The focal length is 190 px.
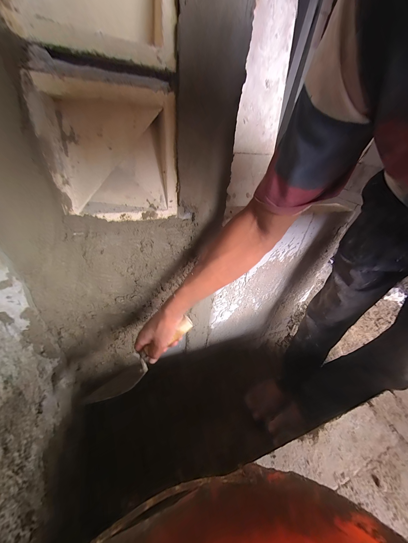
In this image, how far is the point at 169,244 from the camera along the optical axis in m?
0.42

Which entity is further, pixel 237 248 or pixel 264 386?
pixel 264 386

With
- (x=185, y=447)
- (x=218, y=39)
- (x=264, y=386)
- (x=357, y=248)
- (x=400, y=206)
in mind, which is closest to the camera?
(x=218, y=39)

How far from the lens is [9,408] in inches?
12.46

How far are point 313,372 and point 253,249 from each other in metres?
0.61

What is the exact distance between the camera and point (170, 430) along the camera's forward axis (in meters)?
0.68

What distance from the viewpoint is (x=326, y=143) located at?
19.9 centimetres

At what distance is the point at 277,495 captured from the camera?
0.21 metres

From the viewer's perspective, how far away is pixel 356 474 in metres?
0.33

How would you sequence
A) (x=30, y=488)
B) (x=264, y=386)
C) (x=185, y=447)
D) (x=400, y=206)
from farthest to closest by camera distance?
1. (x=264, y=386)
2. (x=185, y=447)
3. (x=400, y=206)
4. (x=30, y=488)

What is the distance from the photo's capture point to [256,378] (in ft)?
2.61

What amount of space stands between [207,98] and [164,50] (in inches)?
2.96

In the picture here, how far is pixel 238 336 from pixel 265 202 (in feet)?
2.17

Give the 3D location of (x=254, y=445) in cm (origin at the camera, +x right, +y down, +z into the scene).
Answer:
(16.3, 56.1, 62.0)

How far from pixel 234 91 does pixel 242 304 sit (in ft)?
1.82

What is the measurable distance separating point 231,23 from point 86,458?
101.4 cm

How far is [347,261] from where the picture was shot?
502 millimetres

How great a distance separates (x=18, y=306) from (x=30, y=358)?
125 millimetres

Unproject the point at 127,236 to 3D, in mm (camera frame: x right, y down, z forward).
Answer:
(-153, -69, 385)

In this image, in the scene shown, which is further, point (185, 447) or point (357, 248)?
point (185, 447)

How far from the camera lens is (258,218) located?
1.025ft

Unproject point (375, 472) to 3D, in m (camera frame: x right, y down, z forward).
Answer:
(0.301, 0.354, 0.340)

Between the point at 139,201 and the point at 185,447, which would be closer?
the point at 139,201
